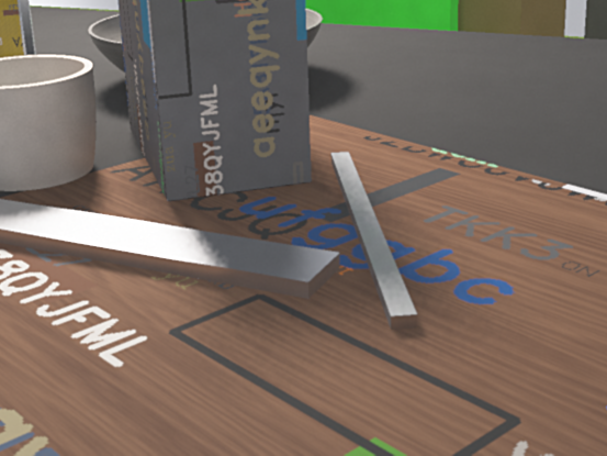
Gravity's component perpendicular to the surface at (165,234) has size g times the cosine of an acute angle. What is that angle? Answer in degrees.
0

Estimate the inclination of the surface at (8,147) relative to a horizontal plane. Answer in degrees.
84

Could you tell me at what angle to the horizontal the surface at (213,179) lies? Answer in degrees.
90

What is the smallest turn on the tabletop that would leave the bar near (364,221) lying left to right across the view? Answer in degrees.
85

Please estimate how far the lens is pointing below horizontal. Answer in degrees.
22

